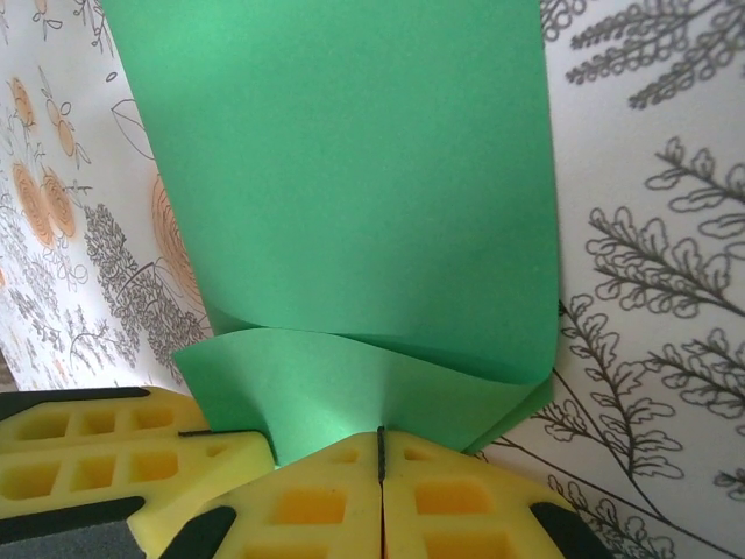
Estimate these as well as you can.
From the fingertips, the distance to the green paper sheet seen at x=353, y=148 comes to 6 centimetres.
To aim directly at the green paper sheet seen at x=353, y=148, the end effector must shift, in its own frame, up.
